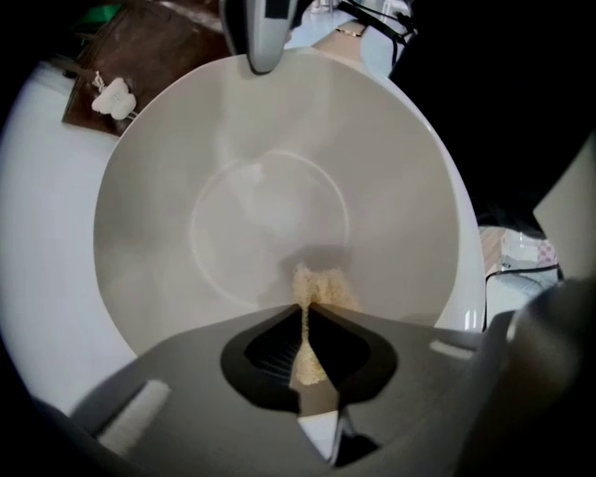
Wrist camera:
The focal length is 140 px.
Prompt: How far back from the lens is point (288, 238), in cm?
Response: The camera is 15.5cm from point (288, 238).

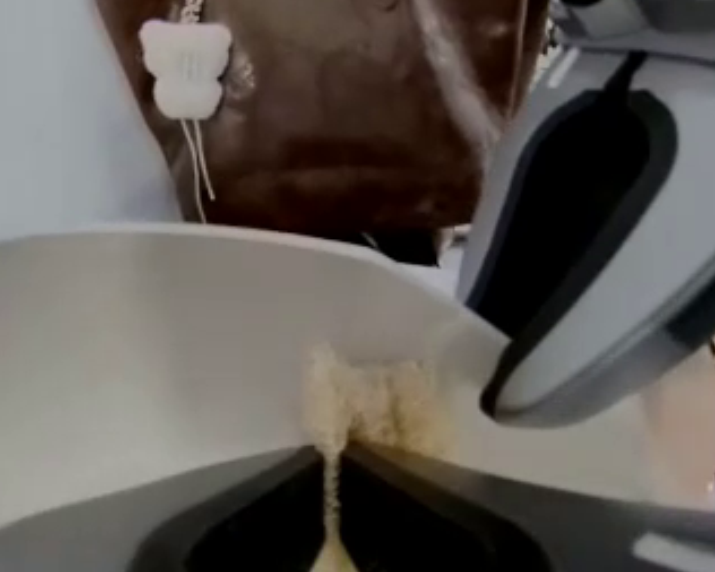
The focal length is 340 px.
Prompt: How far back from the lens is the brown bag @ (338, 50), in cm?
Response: The camera is 22.3cm from the brown bag @ (338, 50).

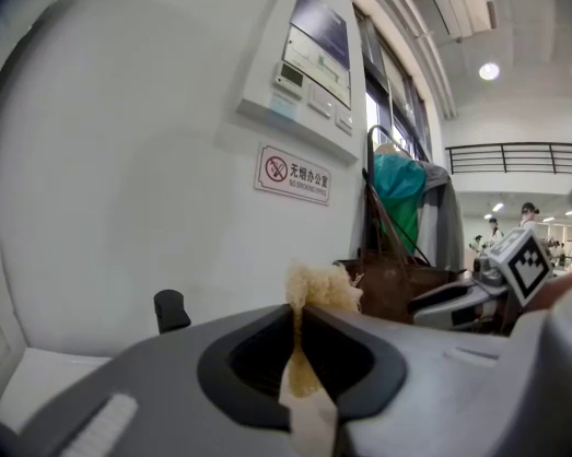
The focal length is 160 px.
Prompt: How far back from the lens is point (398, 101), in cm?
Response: The camera is 143.5cm from point (398, 101).

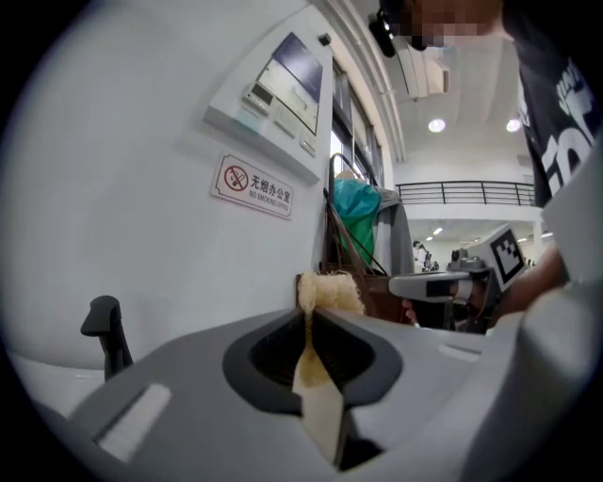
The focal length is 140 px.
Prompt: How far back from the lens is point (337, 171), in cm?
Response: The camera is 66.4cm from point (337, 171).

